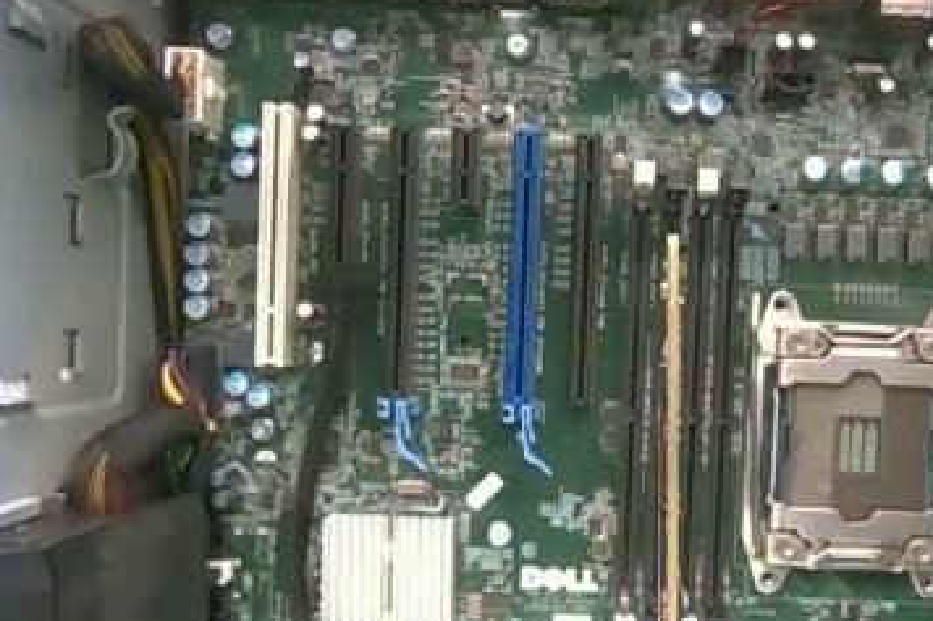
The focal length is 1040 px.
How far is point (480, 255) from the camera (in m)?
0.349
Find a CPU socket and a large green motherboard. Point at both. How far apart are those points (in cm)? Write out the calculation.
CPU socket: pixel (855, 470), depth ≈ 35.0 cm
Large green motherboard: pixel (866, 184), depth ≈ 34.7 cm
Offset in the image plane ≈ 9.6 cm
Depth offset = 35.0 − 34.7 = 0.3 cm
Distance = √(offset in the image plane² + depth offset²) = √(9.6² + 0.3²) = 9.6 cm
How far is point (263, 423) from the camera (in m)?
0.349
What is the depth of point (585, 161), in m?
0.344
